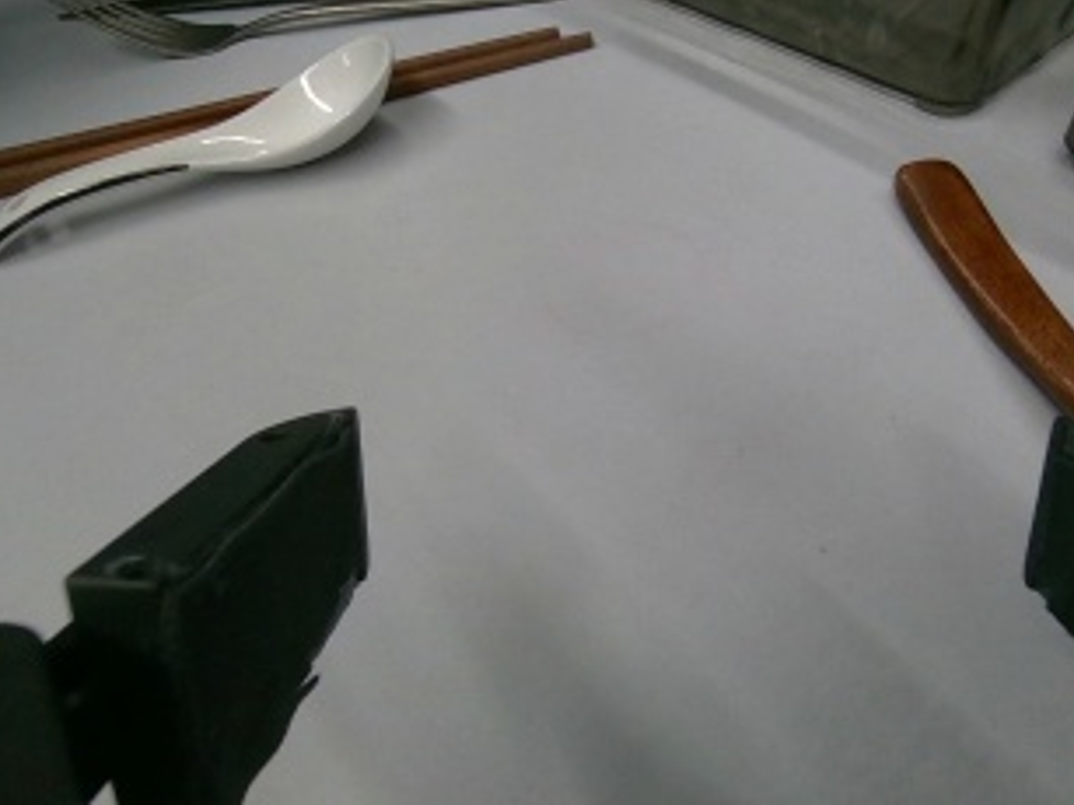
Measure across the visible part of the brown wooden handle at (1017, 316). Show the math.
Actual size ≈ 1.4 cm
Endpoints: (993, 335), (1046, 294)
Size in pixels = √((1046 - 993)² + (335 - 294)²) = 67 px
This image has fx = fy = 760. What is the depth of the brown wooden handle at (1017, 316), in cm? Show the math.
Distance = focal length × actual size / size in pixels = 760 × 1.4 / 67 = 15.9 cm
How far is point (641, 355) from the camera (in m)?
0.167
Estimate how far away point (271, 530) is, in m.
0.066
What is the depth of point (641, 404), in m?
0.158
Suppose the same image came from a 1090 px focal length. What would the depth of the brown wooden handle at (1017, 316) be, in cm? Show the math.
Distance = focal length × actual size / size in pixels = 1090 × 1.4 / 67 = 22.8 cm
